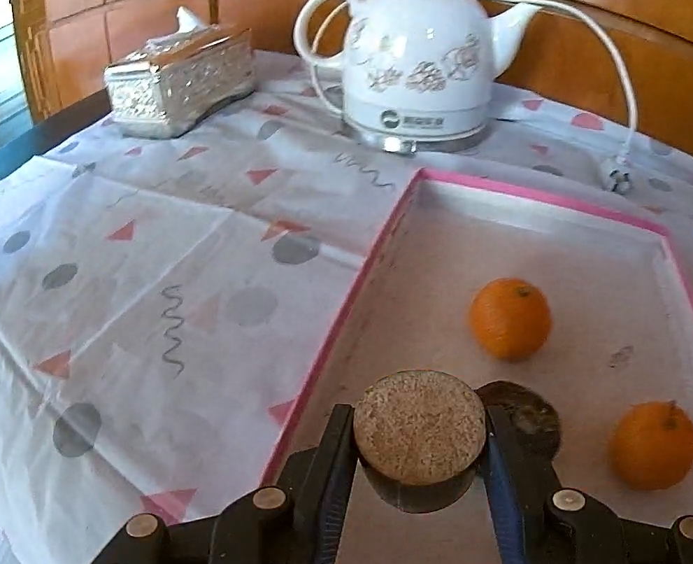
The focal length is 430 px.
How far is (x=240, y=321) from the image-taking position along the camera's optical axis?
0.759 feet

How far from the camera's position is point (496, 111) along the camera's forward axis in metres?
0.44

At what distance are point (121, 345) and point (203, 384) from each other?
0.06m

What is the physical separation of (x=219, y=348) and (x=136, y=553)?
15.9 cm

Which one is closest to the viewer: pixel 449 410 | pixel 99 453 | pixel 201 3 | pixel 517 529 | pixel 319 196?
pixel 517 529

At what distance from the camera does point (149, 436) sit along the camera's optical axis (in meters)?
0.17

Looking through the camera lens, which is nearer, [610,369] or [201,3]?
[610,369]

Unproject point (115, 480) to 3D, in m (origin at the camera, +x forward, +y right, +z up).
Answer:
(0.157, -0.107, -0.085)

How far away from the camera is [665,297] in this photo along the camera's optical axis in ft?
0.72

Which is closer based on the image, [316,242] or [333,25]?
[316,242]

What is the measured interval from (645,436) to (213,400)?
0.19 metres

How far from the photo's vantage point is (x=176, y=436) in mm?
176

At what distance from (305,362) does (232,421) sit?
0.05m

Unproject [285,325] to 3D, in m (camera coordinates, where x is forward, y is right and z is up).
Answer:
(0.228, -0.033, -0.023)

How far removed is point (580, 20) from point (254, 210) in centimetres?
40.6

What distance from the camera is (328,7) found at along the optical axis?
516 millimetres

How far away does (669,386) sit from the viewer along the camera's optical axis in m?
0.18

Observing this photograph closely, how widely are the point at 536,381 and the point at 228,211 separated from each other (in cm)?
23.9

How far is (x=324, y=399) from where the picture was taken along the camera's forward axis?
0.18 meters

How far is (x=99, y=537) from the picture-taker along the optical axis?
0.447ft

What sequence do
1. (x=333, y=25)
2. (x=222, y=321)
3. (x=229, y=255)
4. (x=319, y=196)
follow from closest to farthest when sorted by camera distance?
(x=222, y=321) → (x=229, y=255) → (x=319, y=196) → (x=333, y=25)

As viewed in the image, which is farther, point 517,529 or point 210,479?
point 210,479

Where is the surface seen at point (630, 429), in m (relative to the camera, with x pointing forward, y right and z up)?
(0.137, 0.112, -0.059)
